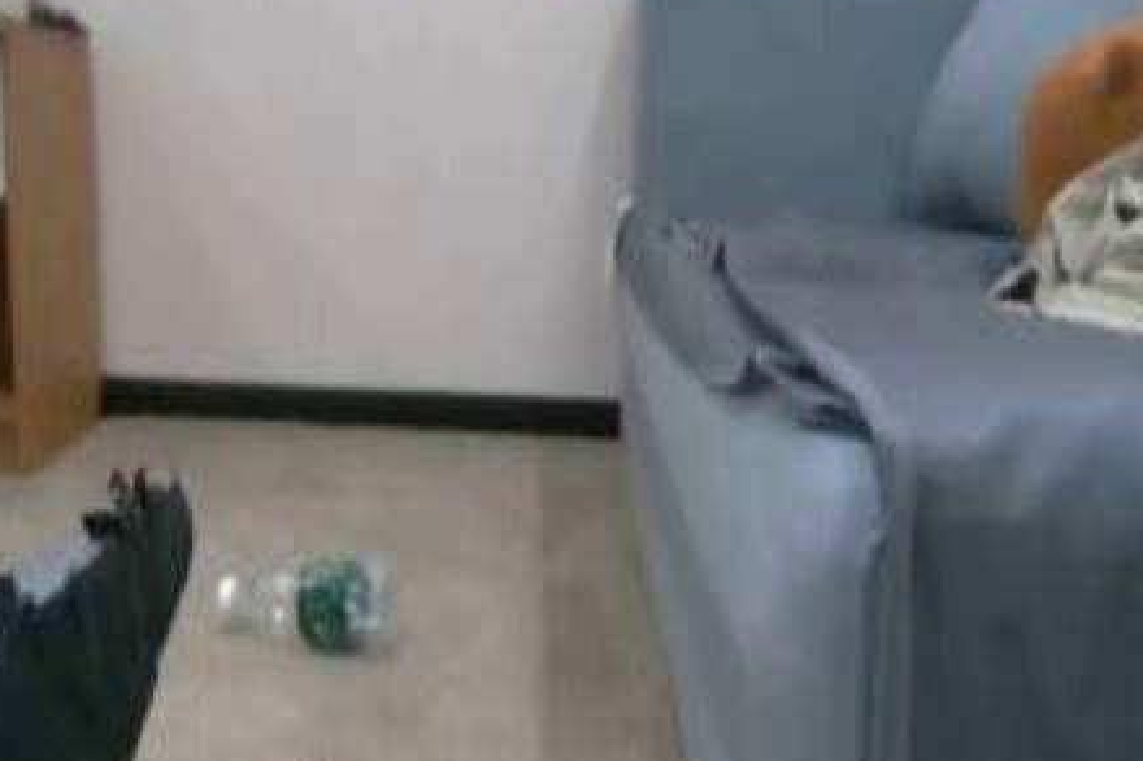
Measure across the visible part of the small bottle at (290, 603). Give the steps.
Real size ≈ 17.5 cm
Edge pixels: (216, 603), (385, 603)
Apparent size = 385 − 216 = 169 px
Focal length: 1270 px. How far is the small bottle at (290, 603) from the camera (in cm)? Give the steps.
Distance from the camera = focal length × real size / apparent size = 1270 × 17.5 / 169 = 131.5 cm
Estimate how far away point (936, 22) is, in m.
1.81
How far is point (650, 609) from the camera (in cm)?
141.0
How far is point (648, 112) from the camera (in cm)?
184.7
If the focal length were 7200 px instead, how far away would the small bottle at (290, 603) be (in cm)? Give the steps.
Distance from the camera = focal length × real size / apparent size = 7200 × 17.5 / 169 = 745.6 cm
